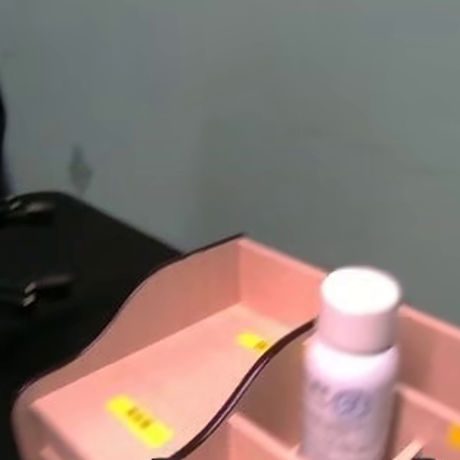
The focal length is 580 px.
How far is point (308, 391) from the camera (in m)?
0.27
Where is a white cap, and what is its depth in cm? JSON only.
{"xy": [356, 322], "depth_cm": 24.3}
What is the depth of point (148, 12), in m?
0.62
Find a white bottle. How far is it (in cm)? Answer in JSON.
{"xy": [353, 359], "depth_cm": 25.1}
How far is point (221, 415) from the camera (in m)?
0.30
